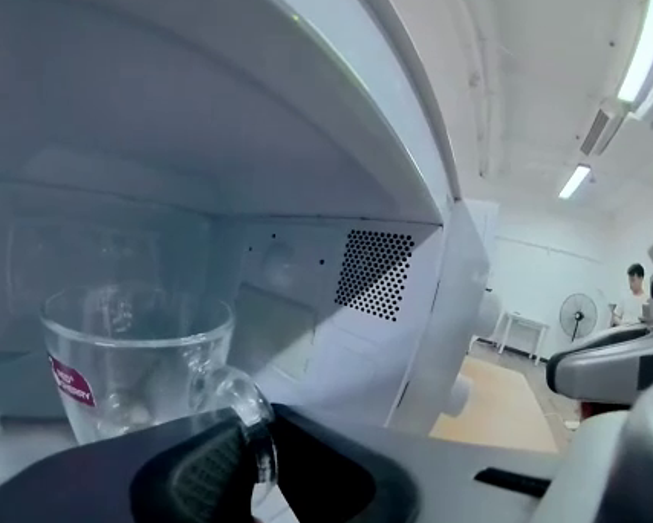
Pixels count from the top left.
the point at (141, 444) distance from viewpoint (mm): 43
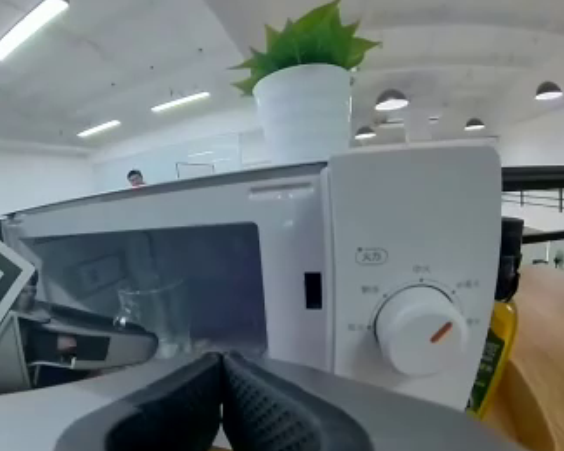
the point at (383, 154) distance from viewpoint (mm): 112
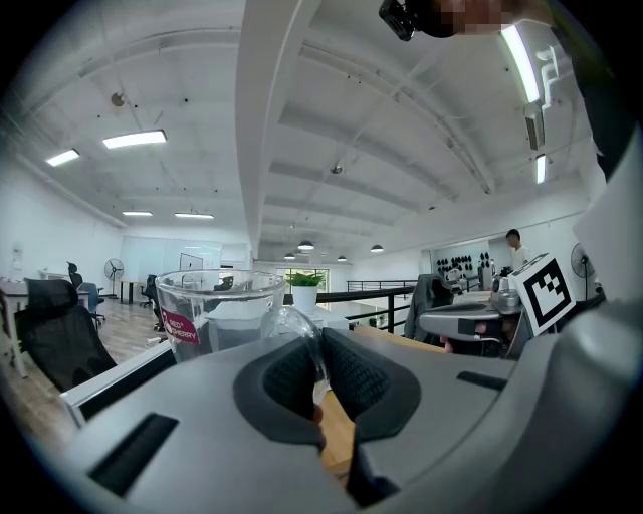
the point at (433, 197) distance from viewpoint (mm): 4382
